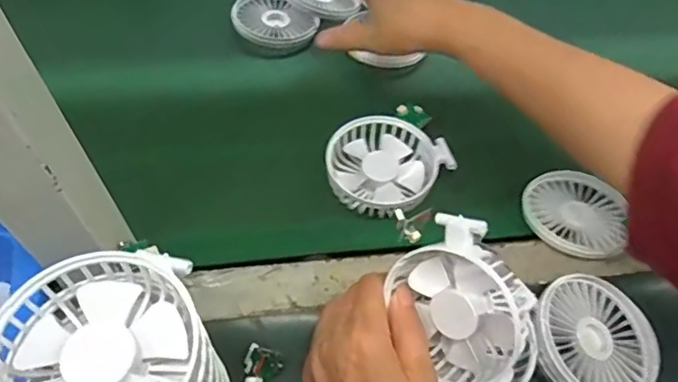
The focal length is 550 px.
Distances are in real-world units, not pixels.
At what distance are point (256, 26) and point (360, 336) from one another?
1.170ft

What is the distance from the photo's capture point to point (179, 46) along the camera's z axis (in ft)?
2.371

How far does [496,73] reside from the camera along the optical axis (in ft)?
1.287

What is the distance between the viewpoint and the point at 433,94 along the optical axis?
530 mm

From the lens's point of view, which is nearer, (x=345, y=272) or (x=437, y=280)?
(x=437, y=280)

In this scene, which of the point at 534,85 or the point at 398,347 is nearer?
the point at 398,347

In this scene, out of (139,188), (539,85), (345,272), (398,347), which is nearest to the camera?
(398,347)

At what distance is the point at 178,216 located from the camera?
1.480 ft

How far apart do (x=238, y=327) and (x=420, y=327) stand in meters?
0.131

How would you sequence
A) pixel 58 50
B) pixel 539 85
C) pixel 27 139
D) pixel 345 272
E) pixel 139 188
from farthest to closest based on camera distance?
1. pixel 58 50
2. pixel 139 188
3. pixel 345 272
4. pixel 539 85
5. pixel 27 139

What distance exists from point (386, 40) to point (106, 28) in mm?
416

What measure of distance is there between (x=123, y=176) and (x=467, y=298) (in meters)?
0.304

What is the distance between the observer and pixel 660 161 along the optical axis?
1.071 ft

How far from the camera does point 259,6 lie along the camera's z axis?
0.568 metres

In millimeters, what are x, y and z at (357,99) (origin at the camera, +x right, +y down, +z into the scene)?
(19, -92, 551)

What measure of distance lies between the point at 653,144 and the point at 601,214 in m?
0.131

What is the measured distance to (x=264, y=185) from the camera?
486mm

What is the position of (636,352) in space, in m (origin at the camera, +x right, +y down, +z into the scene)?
(0.207, 0.112, 0.383)

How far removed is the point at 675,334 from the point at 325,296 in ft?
0.835

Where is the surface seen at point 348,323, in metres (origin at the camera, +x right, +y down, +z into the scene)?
(0.006, 0.083, 0.344)

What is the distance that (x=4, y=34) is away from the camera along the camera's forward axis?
218 millimetres

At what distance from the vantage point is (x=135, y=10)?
67.9cm

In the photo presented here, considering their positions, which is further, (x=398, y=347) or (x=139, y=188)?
(x=139, y=188)
